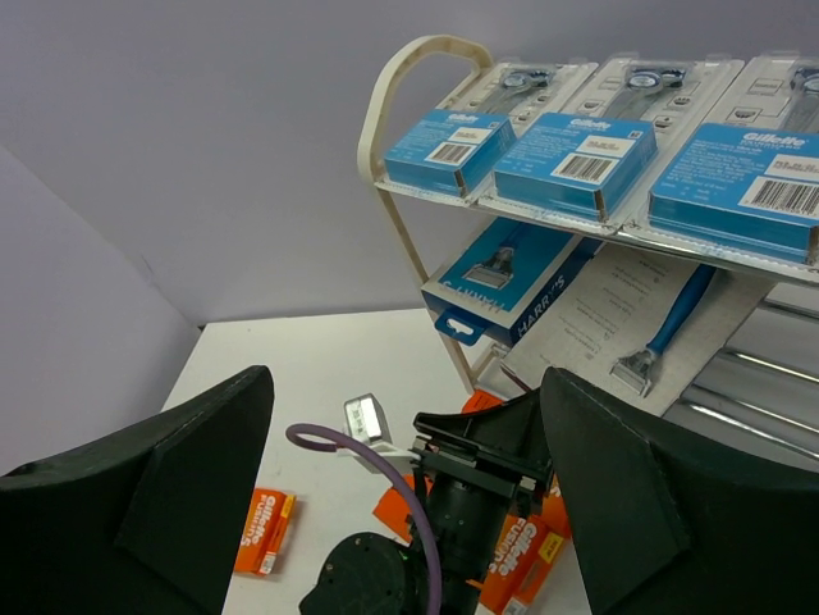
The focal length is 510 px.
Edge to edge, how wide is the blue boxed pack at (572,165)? around 9.0 cm
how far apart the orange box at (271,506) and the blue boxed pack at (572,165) around 54.9 cm
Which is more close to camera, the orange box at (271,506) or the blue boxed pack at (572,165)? the blue boxed pack
